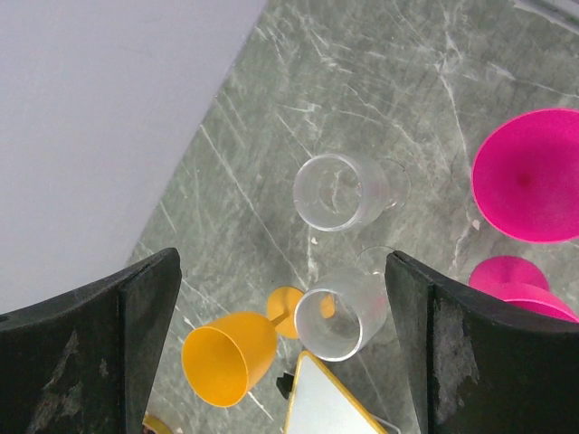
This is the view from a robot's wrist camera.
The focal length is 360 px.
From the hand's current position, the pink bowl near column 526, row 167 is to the right.
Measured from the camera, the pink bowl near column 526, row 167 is 0.316 m away.
